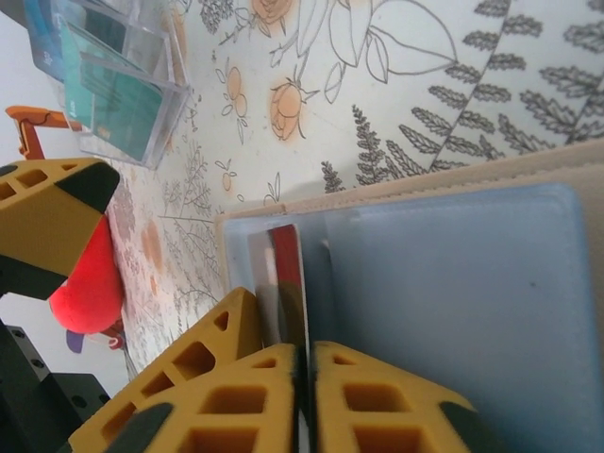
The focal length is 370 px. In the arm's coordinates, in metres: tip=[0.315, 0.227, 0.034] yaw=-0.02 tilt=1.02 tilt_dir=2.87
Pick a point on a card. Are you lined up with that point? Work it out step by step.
Card: pixel (285, 274)
Where the gripper would land if it went straight down: (351, 343)
Error right in the picture ≈ -0.012 m
Error up in the picture ≈ 0.019 m
Picture right, in the arm's axes = (cos(yaw), sin(yaw)) = (cos(-0.02), sin(-0.02)) = (1.000, -0.020)
Picture up, in the arm's axes = (-sin(yaw), cos(yaw)) = (0.020, 1.000)
Move = error right * picture right + error up * picture up = -0.012 * (1.000, -0.020) + 0.019 * (0.020, 1.000) = (-0.012, 0.019) m
New position = tip + move = (0.315, 0.227) + (-0.012, 0.019) = (0.303, 0.246) m
Distance to move = sqrt((-0.012)^2 + 0.019^2) = 0.022 m
Lined up (within 0.02 m)? 0.022 >= 0.02, so no
